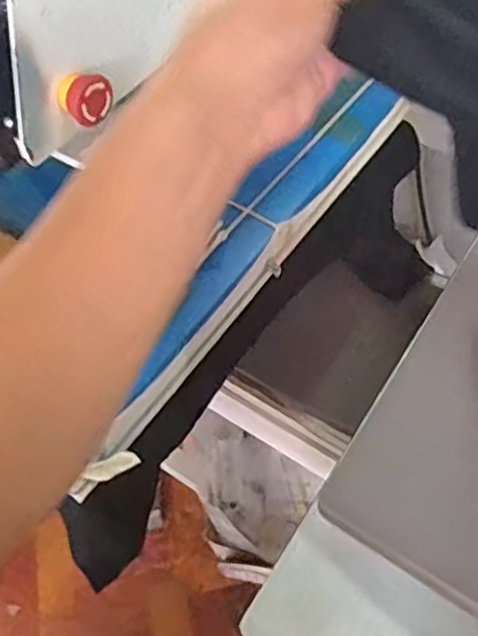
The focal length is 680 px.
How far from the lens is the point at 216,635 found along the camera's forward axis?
1.377m

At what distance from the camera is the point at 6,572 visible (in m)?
1.422

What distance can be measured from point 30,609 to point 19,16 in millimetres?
1290

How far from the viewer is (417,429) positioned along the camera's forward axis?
61.7 centimetres

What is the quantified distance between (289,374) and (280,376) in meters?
0.011

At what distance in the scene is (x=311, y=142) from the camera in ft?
2.247

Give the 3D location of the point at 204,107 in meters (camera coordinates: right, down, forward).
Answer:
(-0.013, -0.082, 0.258)

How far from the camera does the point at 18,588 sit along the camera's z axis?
1.431m

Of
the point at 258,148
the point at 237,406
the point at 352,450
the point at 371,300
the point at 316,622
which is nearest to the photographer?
the point at 258,148

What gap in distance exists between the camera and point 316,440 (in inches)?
28.18

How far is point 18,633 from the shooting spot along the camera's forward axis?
1.401 m

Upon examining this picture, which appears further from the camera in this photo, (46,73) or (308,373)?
(308,373)

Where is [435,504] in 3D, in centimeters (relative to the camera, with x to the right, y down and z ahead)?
(16.8, 15.8, 58.7)

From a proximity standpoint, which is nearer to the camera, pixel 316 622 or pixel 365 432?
pixel 316 622

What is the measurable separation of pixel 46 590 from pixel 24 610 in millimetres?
53

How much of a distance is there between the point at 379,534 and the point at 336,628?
8.0 centimetres

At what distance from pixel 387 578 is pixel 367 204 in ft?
1.452

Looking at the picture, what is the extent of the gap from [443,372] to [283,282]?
20.2 centimetres

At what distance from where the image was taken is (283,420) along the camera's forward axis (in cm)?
71.4

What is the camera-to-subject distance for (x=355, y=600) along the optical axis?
0.542m

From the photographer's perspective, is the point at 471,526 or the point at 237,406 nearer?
the point at 471,526

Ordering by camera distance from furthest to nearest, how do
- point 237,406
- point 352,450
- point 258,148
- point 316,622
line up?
1. point 237,406
2. point 352,450
3. point 316,622
4. point 258,148

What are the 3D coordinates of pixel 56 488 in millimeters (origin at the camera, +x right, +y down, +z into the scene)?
(-78, 72, 298)
